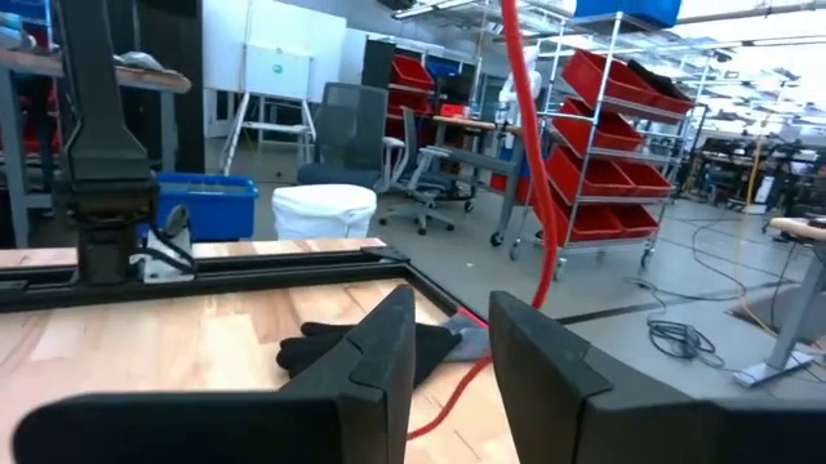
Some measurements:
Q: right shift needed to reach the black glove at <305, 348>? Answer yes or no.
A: no
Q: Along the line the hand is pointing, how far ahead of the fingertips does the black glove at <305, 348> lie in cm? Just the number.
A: 22.7
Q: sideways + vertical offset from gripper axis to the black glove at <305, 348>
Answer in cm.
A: left: 11.2, down: 17.9
